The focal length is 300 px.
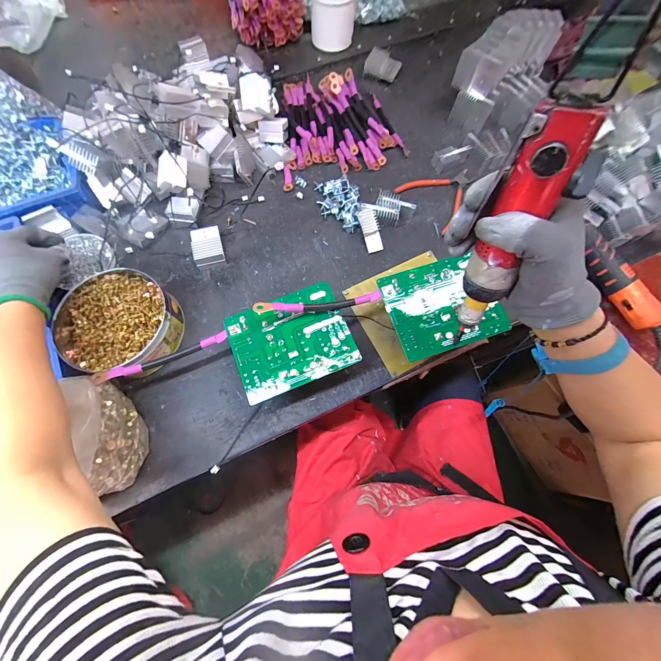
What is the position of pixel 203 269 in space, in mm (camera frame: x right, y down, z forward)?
(-214, -103, 498)

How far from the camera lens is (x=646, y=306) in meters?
0.46

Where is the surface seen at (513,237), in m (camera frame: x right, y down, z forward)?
(0.124, -0.064, 0.208)

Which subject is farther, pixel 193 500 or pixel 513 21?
pixel 193 500

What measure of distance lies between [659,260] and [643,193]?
0.404 feet

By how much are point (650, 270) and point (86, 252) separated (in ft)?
3.31

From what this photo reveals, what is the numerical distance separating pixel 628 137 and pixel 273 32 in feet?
2.46

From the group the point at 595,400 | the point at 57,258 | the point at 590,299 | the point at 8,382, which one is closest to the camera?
the point at 590,299

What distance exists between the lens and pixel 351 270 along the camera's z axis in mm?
508

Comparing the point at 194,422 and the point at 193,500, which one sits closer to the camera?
the point at 194,422

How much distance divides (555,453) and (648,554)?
0.79 m

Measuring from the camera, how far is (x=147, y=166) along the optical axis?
19.13 inches

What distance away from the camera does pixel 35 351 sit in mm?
313

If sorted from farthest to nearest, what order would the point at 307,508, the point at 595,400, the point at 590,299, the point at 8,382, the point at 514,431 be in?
the point at 514,431, the point at 307,508, the point at 595,400, the point at 8,382, the point at 590,299

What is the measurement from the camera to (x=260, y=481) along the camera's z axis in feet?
3.76

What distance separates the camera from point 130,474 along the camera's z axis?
38.4 cm

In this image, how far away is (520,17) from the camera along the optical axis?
22.32 inches

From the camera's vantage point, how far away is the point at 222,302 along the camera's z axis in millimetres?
480

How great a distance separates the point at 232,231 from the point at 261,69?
0.41 m

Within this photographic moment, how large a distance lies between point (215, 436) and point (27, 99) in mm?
676

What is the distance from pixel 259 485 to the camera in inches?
44.77

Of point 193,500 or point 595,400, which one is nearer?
point 595,400

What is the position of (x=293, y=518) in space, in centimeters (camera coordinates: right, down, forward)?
(-6.8, 33.5, 53.8)
